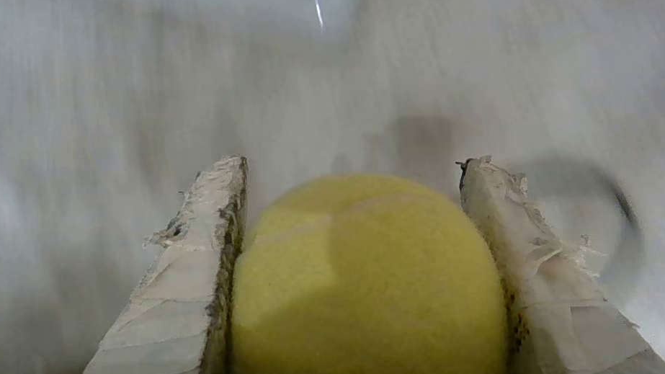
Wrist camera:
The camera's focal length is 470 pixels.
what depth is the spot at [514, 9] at 29.7 cm
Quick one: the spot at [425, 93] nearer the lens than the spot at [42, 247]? yes
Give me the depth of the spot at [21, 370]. 48.8 cm
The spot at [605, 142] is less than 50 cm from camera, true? yes
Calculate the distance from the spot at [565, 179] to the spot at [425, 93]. 13.7 cm
